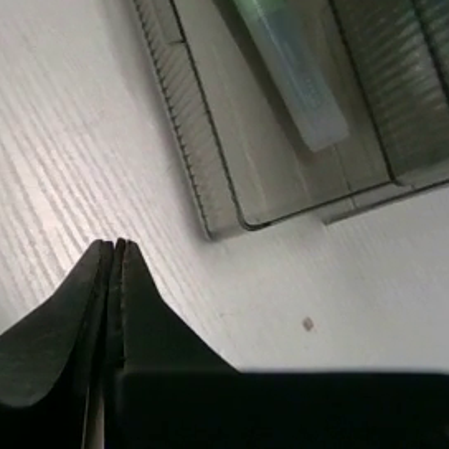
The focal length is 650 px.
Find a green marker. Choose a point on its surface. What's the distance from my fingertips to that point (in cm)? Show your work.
Where the fingertips would meet: pixel (115, 258), depth ≈ 14.9 cm
Green marker: pixel (276, 28), depth ≈ 32.3 cm
Ahead = object depth - fingertip depth = 32.3 - 14.9 = 17.4 cm
Right of the fingertips ≈ 7.3 cm
Down from the fingertips ≈ -9.5 cm
Total distance = √(ahead² + right² + down²) = √(17.4² + 7.3² + (-9.5)²) = 21.1 cm
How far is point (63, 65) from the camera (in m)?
0.32
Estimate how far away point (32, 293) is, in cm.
29.7
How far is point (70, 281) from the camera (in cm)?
11.6
